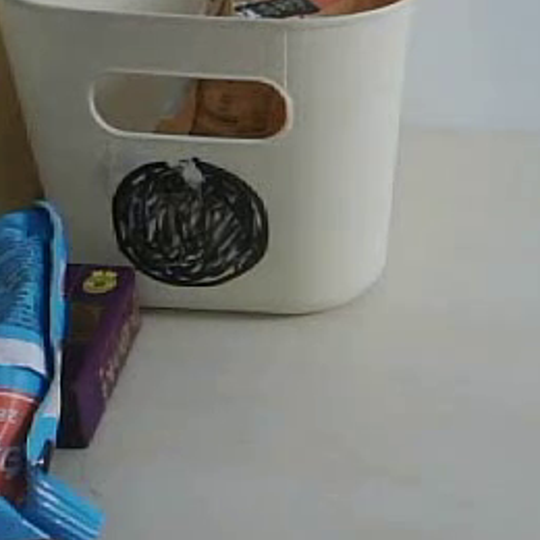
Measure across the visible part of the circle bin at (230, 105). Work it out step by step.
Actual span ≈ 15.4 cm
Edges: (23, 105), (399, 105)
Apparent span = 399 − 23 = 376 px
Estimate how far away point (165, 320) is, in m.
0.47
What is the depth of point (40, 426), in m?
0.31
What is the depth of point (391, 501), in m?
0.38
